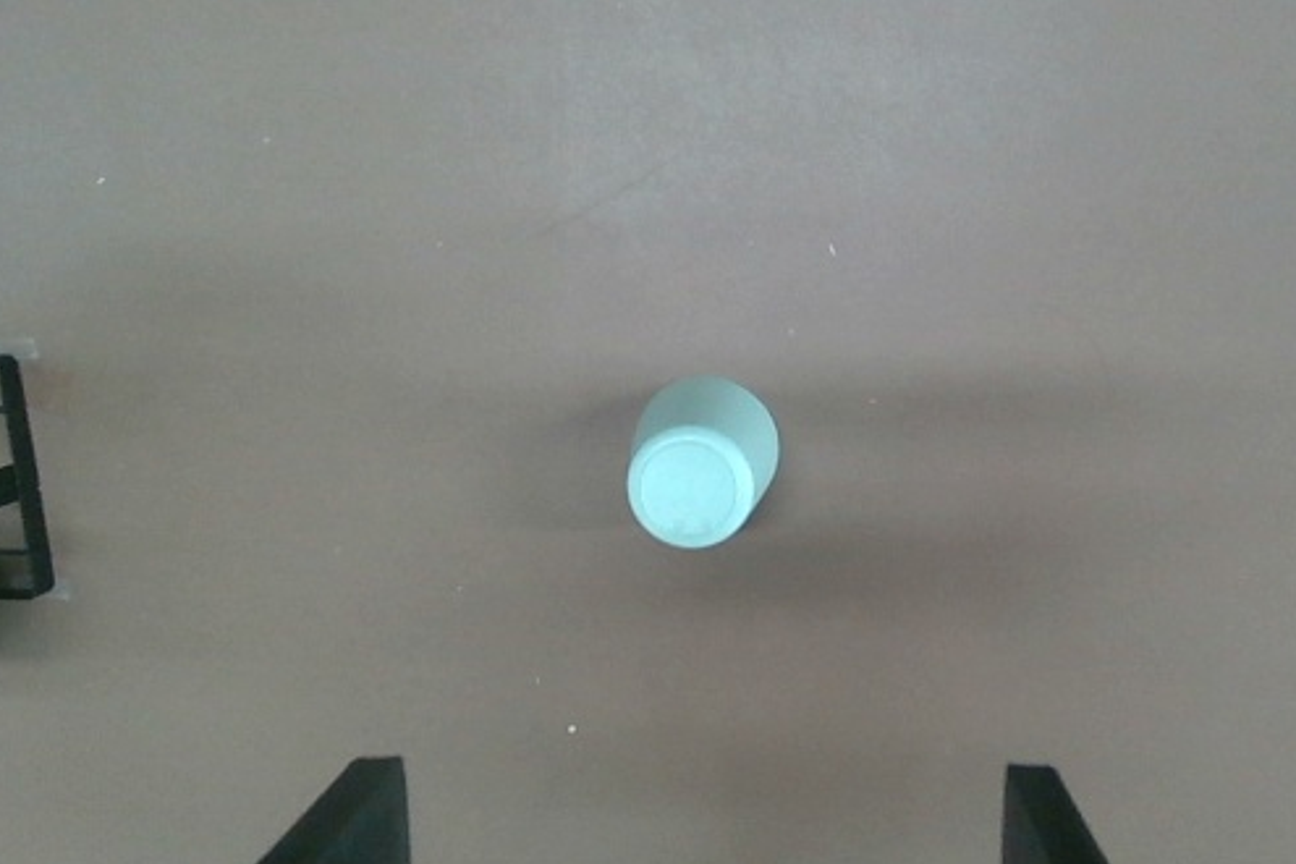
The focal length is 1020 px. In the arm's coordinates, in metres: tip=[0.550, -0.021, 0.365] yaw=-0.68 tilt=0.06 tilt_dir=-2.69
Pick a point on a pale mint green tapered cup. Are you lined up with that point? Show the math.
Pale mint green tapered cup: pixel (705, 464)
Spot straight below the gripper: (773, 418)
Offset right in the image: about -0.028 m
Offset up in the image: about -0.006 m
Image right, in the arm's axes = (cos(yaw), sin(yaw)) = (cos(-0.68), sin(-0.68)) = (0.778, -0.629)
Image up, in the arm's axes = (-sin(yaw), cos(yaw)) = (0.629, 0.778)
Move = offset right * image right + offset up * image up = -0.028 * (0.778, -0.629) + (-0.006) * (0.629, 0.778) = (-0.026, 0.013) m
Goal = tip + move = (0.550, -0.021) + (-0.026, 0.013) = (0.524, -0.008) m
Distance to move = sqrt((-0.026)^2 + 0.013^2) = 0.029 m
Lined up (within 0.02 m)? 0.029 >= 0.02, so no
